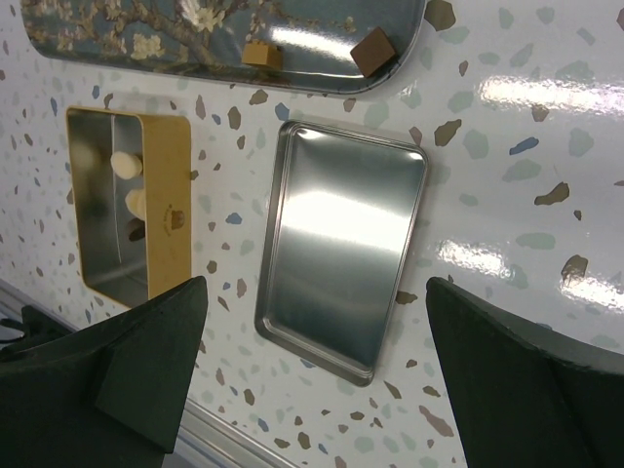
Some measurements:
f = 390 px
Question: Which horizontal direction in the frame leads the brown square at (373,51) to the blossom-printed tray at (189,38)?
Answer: left

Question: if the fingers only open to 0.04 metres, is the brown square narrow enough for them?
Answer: yes

